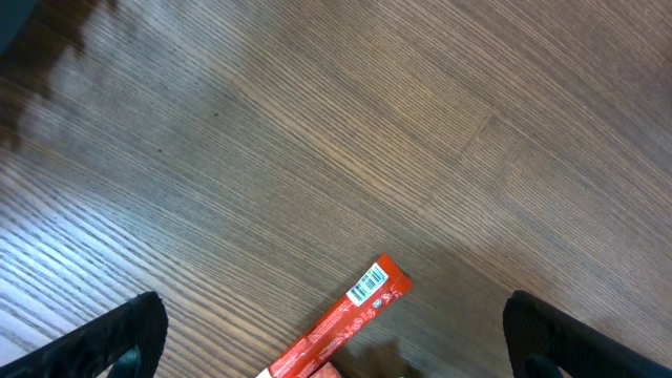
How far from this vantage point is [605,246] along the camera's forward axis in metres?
0.28

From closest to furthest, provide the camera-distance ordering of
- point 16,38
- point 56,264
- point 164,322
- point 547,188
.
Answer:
point 164,322 → point 16,38 → point 56,264 → point 547,188

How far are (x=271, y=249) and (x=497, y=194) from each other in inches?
7.00

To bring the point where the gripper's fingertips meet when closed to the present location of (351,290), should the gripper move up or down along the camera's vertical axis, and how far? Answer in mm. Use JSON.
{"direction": "down", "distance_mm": 41}

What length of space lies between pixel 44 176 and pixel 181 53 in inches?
4.90

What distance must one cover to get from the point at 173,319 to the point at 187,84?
0.17 meters

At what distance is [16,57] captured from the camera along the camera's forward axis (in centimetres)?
21.6

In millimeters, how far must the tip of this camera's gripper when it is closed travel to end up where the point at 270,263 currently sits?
166

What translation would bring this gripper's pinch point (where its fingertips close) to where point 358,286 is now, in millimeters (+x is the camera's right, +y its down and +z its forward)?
(16, 38, 161)

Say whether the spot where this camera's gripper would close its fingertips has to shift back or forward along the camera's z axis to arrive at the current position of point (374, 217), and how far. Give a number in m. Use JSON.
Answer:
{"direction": "forward", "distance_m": 0.161}

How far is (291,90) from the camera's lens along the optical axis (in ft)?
0.78

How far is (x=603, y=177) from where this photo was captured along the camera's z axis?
0.27m

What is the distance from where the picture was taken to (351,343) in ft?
0.88

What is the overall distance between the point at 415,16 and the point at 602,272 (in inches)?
10.20

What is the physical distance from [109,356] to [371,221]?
198 mm

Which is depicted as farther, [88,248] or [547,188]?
[547,188]

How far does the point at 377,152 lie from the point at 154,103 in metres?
0.16

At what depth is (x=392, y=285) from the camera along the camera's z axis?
260mm

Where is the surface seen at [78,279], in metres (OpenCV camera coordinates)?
(-0.185, 0.063, 0.239)

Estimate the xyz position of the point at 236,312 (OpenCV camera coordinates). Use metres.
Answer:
(-0.076, 0.091, 0.255)

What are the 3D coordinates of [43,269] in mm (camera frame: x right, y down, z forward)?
(-206, 55, 236)

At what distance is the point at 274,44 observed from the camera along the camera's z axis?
232mm

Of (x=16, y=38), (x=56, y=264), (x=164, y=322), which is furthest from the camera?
(x=56, y=264)

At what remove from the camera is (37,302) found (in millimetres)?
239

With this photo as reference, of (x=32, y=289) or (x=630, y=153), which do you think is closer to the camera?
(x=32, y=289)

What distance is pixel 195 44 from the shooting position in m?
0.23
